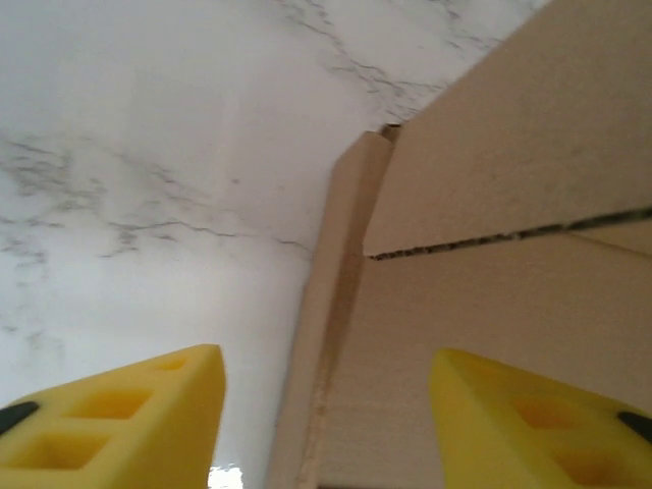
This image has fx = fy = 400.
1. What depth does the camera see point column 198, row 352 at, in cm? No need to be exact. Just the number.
8
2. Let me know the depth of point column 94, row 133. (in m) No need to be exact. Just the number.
0.14
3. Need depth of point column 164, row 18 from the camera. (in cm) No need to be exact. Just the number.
15
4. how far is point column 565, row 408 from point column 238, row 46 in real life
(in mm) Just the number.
156
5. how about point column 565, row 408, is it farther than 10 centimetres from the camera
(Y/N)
N
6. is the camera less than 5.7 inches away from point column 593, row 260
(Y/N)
N
